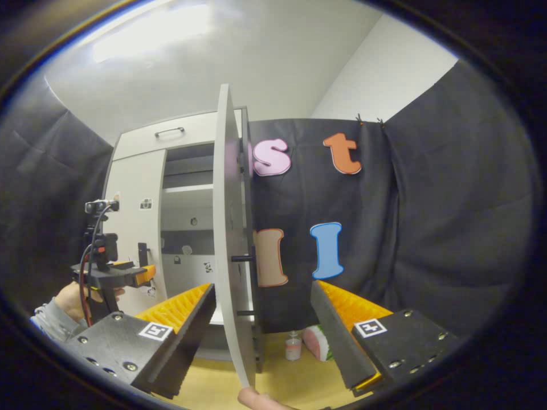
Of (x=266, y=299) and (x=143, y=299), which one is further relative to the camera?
(x=266, y=299)

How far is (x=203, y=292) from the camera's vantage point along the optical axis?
0.125 m

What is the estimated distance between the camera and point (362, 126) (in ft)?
3.070

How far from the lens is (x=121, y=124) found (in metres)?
1.578

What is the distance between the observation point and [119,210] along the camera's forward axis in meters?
0.420

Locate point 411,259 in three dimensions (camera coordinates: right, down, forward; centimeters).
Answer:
(67.8, 29.2, 66.1)

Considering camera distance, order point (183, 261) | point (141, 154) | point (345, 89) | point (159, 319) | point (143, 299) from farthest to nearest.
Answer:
point (345, 89), point (183, 261), point (141, 154), point (143, 299), point (159, 319)

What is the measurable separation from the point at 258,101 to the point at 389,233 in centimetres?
213.5

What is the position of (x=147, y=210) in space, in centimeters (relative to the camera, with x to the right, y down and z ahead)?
(-35.6, 1.5, 43.1)

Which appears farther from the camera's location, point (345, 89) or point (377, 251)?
point (345, 89)

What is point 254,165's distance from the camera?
0.863 metres

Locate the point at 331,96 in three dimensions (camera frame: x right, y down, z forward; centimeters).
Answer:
(67.6, -137.8, 163.6)

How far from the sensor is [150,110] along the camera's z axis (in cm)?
158.1

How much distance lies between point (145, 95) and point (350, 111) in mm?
2185

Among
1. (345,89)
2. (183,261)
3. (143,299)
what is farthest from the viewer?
(345,89)

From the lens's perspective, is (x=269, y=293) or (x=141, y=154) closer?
(x=141, y=154)

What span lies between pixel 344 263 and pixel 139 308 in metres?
0.845

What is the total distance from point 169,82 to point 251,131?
146.2cm

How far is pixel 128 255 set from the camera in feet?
1.274

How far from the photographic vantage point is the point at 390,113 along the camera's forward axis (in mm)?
857

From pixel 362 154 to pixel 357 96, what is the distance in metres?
0.833

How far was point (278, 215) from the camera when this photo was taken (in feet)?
2.655

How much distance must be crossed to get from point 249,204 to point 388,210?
73.0cm
